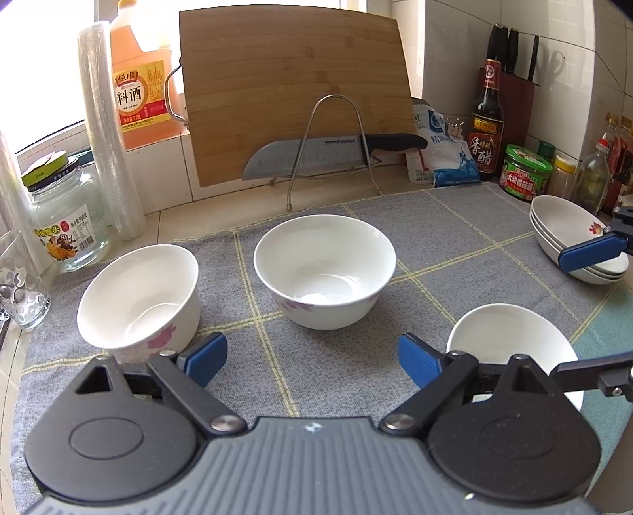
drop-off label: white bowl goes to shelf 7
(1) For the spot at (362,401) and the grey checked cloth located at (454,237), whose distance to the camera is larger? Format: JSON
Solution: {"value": "grey checked cloth located at (454,237)"}
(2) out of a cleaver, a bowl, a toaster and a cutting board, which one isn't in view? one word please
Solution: toaster
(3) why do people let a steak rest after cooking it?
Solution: so it keeps its juices
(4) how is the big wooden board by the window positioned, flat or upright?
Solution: upright, leaning back
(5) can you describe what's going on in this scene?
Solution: a robot with two dark grippers is facing a kitchen counter covered by a grey checked cloth with white bowls on it. behind them are a wooden cutting board, a large cleaver and a metal stand. bottles, jars and a knife block are gathered around the edges near the tiled wall.
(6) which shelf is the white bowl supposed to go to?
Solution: shelf 7
